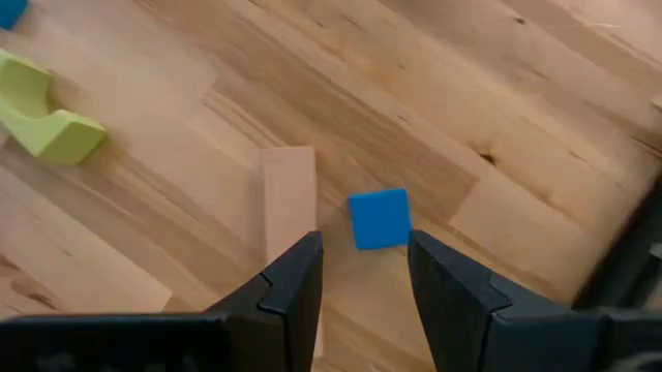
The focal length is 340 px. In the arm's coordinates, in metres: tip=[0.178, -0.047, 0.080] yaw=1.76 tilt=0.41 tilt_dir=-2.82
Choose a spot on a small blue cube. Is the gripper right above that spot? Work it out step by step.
Small blue cube: pixel (378, 219)
Going straight down, the gripper lands at: (362, 227)
Offset right in the picture ~ 0.009 m
Offset up in the picture ~ 0.004 m
Picture right, in the arm's axes = (cos(yaw), sin(yaw)) = (cos(1.76), sin(1.76)) = (-0.188, 0.982)
Picture up, in the arm's axes = (-sin(yaw), cos(yaw)) = (-0.982, -0.188)
Move = offset right * picture right + offset up * picture up = 0.009 * (-0.188, 0.982) + 0.004 * (-0.982, -0.188) = (-0.006, 0.008) m
New position = tip + move = (0.178, -0.047) + (-0.006, 0.008) = (0.172, -0.039) m
Length of the move = sqrt((-0.006)**2 + 0.008**2) = 0.010 m
Lined up (within 0.02 m)? 0.010 < 0.02, so yes
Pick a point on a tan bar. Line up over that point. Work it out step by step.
Tan bar: pixel (288, 207)
Going straight down, the gripper lands at: (362, 227)
Offset right in the picture ~ -0.048 m
Offset up in the picture ~ 0.011 m
Picture right, in the arm's axes = (cos(yaw), sin(yaw)) = (cos(1.76), sin(1.76)) = (-0.188, 0.982)
Picture up, in the arm's axes = (-sin(yaw), cos(yaw)) = (-0.982, -0.188)
Move = offset right * picture right + offset up * picture up = -0.048 * (-0.188, 0.982) + 0.011 * (-0.982, -0.188) = (-0.002, -0.049) m
New position = tip + move = (0.178, -0.047) + (-0.002, -0.049) = (0.176, -0.096) m
Length of the move = sqrt((-0.002)**2 + (-0.049)**2) = 0.049 m
Lined up before the move (within 0.02 m)? 0.049 >= 0.02, so no
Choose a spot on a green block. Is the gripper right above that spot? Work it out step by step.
Green block: pixel (47, 118)
Going straight down, the gripper lands at: (362, 227)
Offset right in the picture ~ -0.174 m
Offset up in the picture ~ 0.060 m
Picture right, in the arm's axes = (cos(yaw), sin(yaw)) = (cos(1.76), sin(1.76)) = (-0.188, 0.982)
Picture up, in the arm's axes = (-sin(yaw), cos(yaw)) = (-0.982, -0.188)
Move = offset right * picture right + offset up * picture up = -0.174 * (-0.188, 0.982) + 0.060 * (-0.982, -0.188) = (-0.026, -0.182) m
New position = tip + move = (0.178, -0.047) + (-0.026, -0.182) = (0.152, -0.229) m
Length of the move = sqrt((-0.026)**2 + (-0.182)**2) = 0.184 m
Lined up (within 0.02 m)? 0.184 >= 0.02, so no
